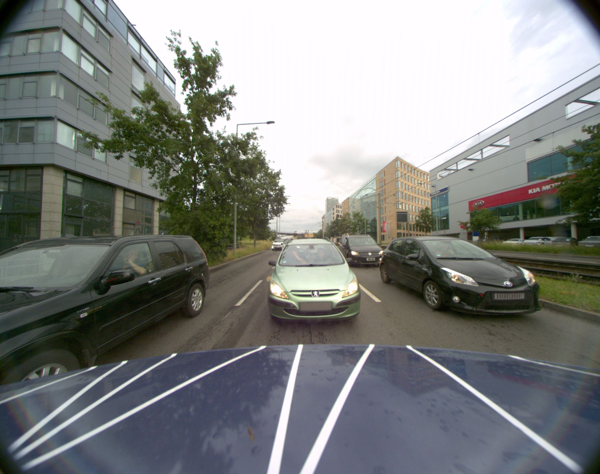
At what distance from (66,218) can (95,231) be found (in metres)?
2.32

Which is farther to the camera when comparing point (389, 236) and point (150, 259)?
point (389, 236)

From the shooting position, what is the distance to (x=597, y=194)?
1687 centimetres

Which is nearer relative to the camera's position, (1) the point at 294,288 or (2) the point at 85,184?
(1) the point at 294,288

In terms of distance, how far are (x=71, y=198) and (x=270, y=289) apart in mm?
21937

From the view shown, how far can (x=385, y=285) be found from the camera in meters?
6.64

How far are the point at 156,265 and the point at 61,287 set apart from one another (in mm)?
1290

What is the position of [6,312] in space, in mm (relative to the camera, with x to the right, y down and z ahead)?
(-2661, 658, 1901)

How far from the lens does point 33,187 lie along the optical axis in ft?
57.9

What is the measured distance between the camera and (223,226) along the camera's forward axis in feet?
42.4

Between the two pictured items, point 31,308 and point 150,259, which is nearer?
point 31,308

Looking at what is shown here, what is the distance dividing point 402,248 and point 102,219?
24.4 metres

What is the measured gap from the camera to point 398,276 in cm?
581

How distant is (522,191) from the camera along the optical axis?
106ft

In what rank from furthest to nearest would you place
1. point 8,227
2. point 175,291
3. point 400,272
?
point 8,227 → point 400,272 → point 175,291

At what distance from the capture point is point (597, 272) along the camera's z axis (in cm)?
839

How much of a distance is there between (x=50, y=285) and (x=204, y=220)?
304 inches

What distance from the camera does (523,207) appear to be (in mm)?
41111

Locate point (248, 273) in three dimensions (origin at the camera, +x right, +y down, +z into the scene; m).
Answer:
(-2.57, 1.66, 10.33)

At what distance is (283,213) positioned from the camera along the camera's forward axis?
28.0 m

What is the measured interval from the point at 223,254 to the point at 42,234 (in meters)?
13.6

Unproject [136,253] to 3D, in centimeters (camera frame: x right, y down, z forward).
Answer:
(-243, 21, 312)

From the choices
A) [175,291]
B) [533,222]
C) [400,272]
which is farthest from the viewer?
[533,222]
